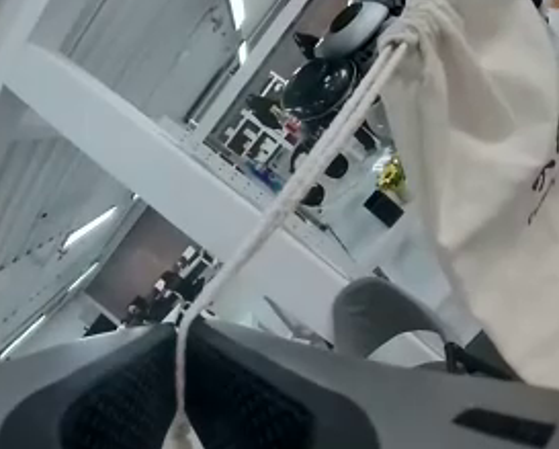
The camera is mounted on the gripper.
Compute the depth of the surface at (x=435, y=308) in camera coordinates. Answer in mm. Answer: 1424 millimeters, roughly.
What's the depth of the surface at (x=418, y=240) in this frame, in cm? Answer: The depth is 178.9 centimeters.
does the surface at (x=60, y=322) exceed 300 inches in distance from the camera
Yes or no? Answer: No.
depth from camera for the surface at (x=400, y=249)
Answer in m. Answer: It's about 1.874 meters away.
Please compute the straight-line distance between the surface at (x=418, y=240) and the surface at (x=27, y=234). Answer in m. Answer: They're about 3.347 meters apart.
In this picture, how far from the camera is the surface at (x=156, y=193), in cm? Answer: It's roughly 101.5 centimeters from the lens.
